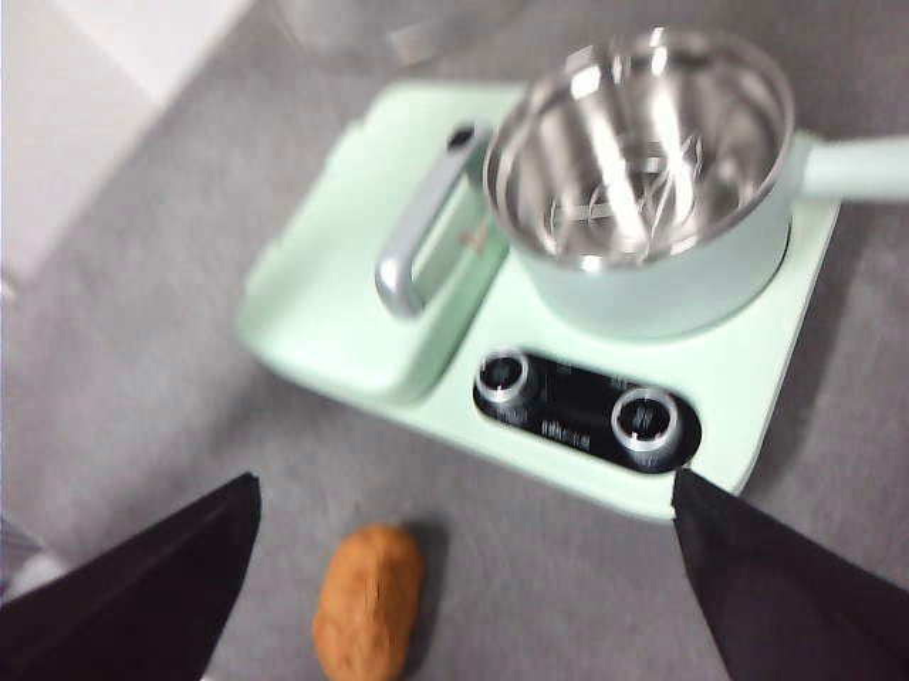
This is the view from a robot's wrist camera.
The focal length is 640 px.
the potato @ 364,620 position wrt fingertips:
Left 6 centimeters, down 21 centimeters, forward 18 centimeters.
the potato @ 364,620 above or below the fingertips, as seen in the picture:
Below.
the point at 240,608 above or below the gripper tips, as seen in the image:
Below.
